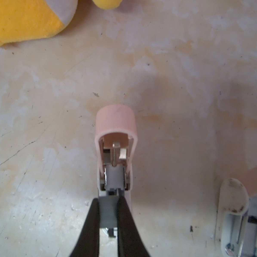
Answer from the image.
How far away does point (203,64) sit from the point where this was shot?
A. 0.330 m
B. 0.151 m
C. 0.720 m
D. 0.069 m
B
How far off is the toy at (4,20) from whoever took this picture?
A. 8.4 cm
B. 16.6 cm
A
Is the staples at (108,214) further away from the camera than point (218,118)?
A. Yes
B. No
B
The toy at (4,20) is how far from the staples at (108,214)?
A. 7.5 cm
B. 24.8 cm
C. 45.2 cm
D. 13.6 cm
D
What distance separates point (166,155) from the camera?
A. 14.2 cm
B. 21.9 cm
A
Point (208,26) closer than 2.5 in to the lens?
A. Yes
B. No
B
